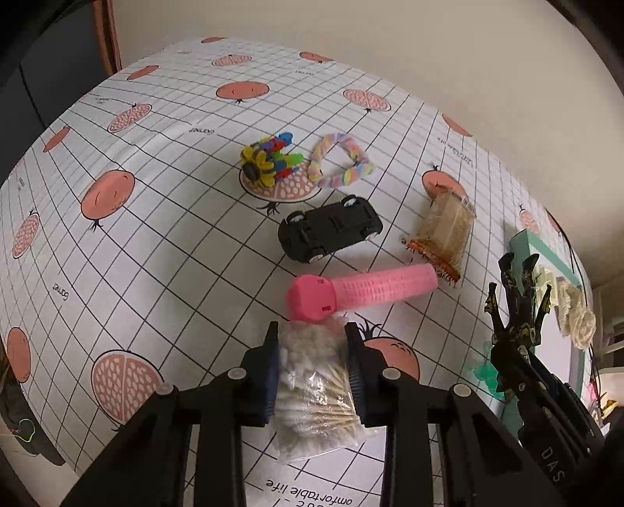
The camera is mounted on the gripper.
The camera sees the point at (199, 300) at a depth of 15.0 cm.
The camera sees the point at (314, 290) at a depth of 13.5 cm.
Comparing the point at (428, 227) and the point at (245, 67), the more distant object is the point at (245, 67).
distance from the point at (477, 94) to the point at (314, 290) is roughly 45.2 cm
In this photo, of the point at (477, 94) and the point at (392, 300), the more distant one is the point at (477, 94).
Between the point at (428, 227) and the point at (199, 300), the distance is 18.8 cm.
In camera coordinates, the point at (470, 330) has a depth of 17.6 cm.
